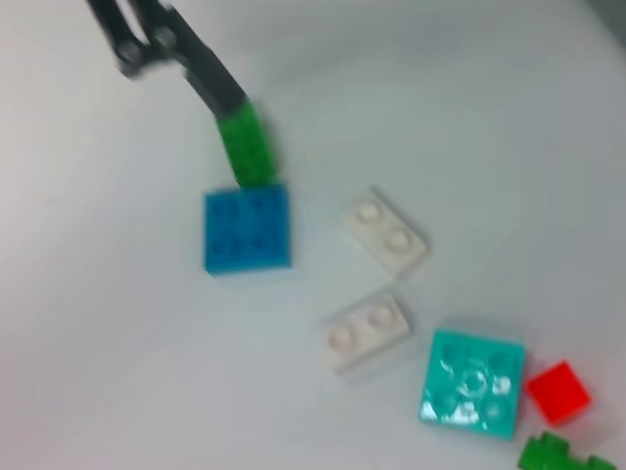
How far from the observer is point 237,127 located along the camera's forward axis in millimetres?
318

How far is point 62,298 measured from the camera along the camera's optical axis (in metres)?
0.32

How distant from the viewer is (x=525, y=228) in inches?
11.50

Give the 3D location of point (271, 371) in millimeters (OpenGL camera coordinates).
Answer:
(-15, -48, -292)

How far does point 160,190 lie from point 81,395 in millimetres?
82

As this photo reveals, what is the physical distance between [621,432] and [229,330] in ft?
0.46

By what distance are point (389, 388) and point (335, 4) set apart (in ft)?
0.53

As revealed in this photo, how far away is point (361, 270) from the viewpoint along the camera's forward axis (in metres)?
0.30

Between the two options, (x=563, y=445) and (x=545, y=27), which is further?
(x=545, y=27)

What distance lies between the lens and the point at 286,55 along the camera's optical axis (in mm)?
337

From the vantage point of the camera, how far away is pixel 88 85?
0.35 meters

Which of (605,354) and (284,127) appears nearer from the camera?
(605,354)

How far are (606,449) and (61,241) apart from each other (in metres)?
0.21

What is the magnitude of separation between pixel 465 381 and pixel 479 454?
0.02m

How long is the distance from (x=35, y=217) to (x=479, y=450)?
7.59 inches

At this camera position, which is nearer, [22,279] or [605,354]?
[605,354]

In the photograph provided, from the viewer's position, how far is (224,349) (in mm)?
299

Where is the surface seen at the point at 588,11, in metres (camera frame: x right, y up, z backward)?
(0.108, 0.088, -0.314)

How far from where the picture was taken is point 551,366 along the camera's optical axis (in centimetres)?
27.5

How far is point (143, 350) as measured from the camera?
304 mm

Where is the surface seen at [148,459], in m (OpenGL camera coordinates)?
(-0.056, -0.078, -0.290)
